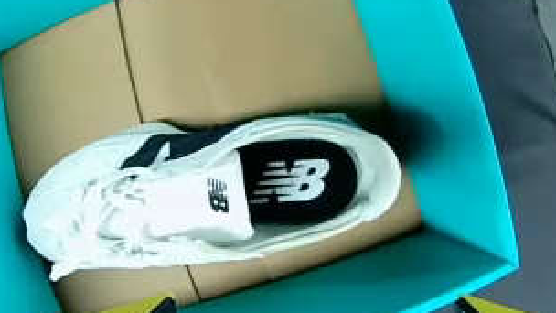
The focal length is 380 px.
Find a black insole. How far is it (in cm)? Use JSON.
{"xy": [299, 182], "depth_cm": 27.7}
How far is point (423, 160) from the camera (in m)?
0.30
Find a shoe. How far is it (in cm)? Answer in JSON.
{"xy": [156, 194], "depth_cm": 21.8}
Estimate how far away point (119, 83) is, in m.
0.30
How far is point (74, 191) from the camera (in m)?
0.23
